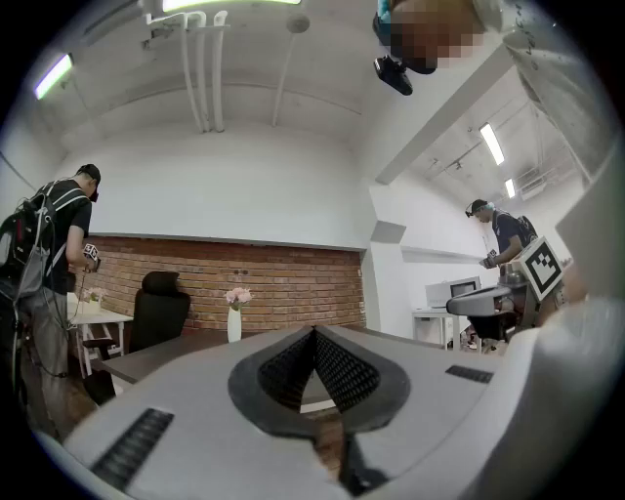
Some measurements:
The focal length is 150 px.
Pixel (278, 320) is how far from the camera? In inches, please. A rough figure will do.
42 inches.
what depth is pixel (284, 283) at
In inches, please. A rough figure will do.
I'd estimate 47 inches.
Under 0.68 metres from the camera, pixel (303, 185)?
No
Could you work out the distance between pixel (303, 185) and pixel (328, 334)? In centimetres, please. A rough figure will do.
148 centimetres or so.
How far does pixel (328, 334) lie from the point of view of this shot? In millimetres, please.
Approximately 94 millimetres.
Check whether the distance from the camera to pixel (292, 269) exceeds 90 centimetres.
Yes
